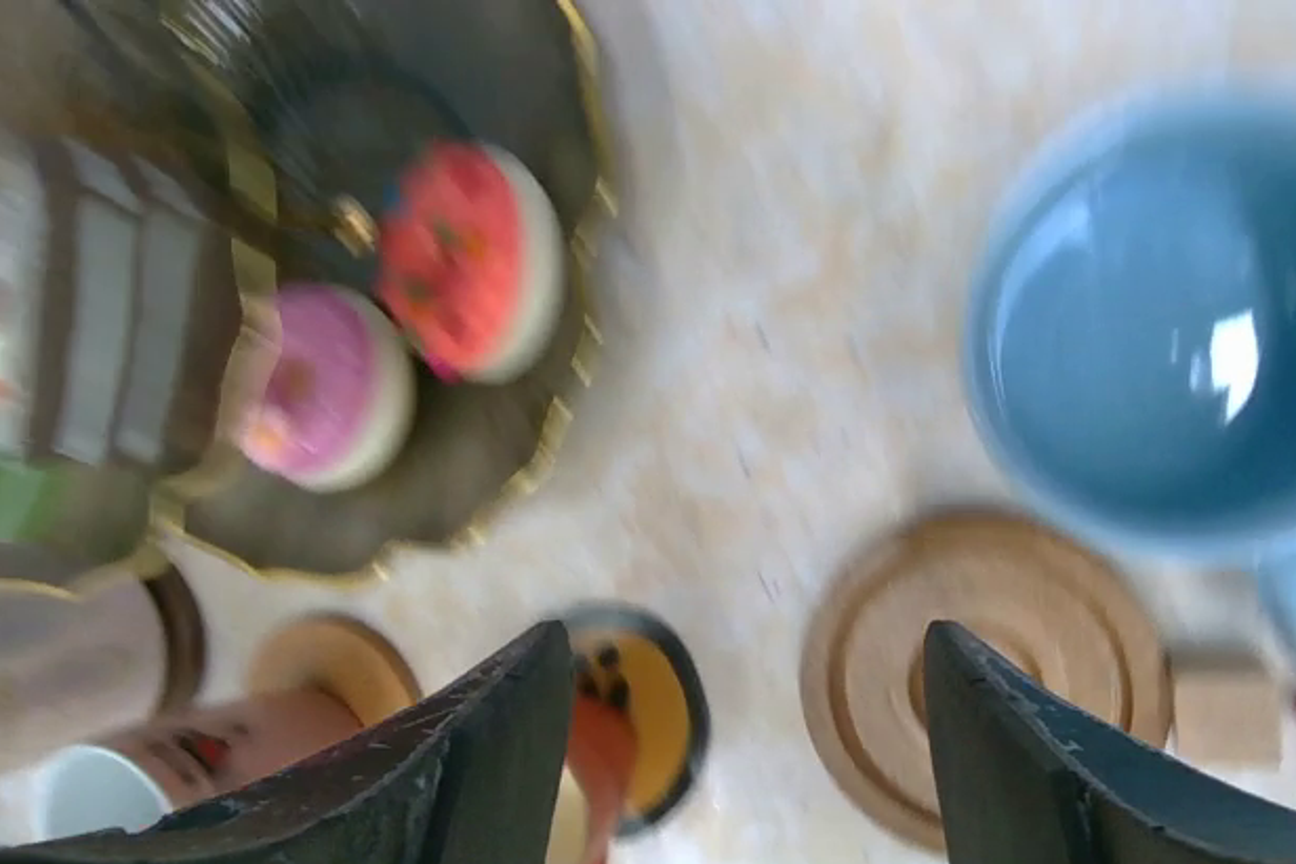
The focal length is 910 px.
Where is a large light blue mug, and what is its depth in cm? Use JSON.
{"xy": [1212, 347], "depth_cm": 24.6}
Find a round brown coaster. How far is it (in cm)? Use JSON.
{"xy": [327, 652], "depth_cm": 36.1}
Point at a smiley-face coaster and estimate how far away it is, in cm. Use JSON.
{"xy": [636, 667], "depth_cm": 32.1}
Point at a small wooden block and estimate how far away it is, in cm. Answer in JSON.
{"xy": [1225, 688], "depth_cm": 23.8}
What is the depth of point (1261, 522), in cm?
17.9
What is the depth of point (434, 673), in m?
0.35
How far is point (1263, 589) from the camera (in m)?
0.23
